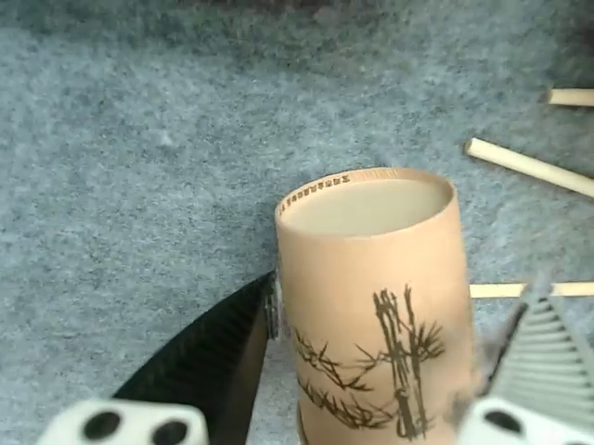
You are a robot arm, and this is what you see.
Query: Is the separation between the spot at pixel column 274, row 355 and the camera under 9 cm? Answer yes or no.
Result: no
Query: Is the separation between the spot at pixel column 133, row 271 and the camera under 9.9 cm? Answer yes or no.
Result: no
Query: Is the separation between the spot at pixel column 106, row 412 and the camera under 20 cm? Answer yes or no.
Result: yes
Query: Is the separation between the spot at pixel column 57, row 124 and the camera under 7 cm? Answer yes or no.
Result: no
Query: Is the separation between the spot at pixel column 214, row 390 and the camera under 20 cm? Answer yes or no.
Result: yes
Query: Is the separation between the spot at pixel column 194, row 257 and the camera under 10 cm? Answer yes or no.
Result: no
